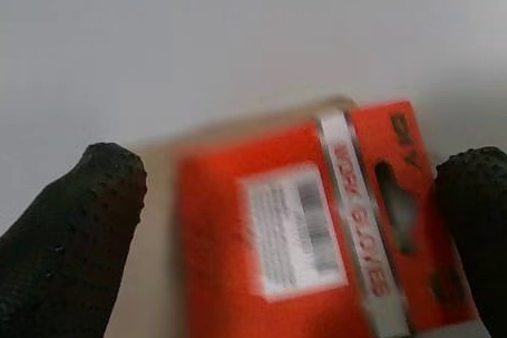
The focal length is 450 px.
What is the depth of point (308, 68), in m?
0.137
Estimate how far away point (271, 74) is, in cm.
14.0
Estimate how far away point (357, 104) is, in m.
0.127
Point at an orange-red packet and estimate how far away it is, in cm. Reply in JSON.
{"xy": [318, 247], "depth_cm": 10.4}
